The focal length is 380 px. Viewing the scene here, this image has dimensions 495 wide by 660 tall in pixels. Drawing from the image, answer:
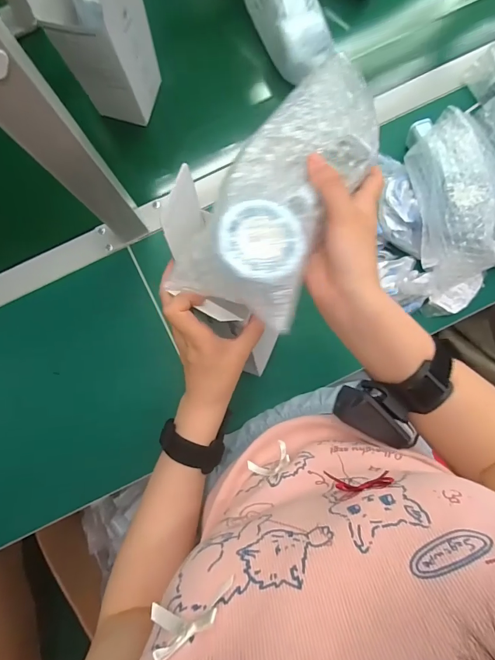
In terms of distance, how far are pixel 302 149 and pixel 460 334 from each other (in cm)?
106.0

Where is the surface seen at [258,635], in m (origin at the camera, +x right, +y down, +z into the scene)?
(0.005, 0.134, 0.165)

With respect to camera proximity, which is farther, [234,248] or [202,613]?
[234,248]

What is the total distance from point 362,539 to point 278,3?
0.611 m

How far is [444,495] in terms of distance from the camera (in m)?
0.202

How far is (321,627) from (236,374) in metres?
0.212

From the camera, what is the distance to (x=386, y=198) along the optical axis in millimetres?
489

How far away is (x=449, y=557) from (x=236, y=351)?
0.215 m

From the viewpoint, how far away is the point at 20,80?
9.17 inches

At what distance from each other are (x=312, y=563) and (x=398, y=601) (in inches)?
1.59

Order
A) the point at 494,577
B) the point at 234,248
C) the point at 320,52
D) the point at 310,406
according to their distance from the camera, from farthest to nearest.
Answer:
1. the point at 320,52
2. the point at 310,406
3. the point at 234,248
4. the point at 494,577

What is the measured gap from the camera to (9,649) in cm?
95.0

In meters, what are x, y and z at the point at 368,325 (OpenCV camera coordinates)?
(0.089, -0.003, 0.276)

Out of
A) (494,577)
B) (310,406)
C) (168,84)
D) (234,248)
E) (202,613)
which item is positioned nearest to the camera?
(494,577)

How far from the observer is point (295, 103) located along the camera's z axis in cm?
26.7

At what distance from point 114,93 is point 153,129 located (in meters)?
0.534

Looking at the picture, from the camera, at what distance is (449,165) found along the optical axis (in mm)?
451

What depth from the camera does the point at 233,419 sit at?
0.486 meters

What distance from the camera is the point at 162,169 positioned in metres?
1.049

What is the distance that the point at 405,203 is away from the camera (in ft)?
1.584

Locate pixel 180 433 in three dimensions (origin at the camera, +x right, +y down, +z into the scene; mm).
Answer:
(-62, 96, 349)

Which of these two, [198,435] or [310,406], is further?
[310,406]

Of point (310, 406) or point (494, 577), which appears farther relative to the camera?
point (310, 406)
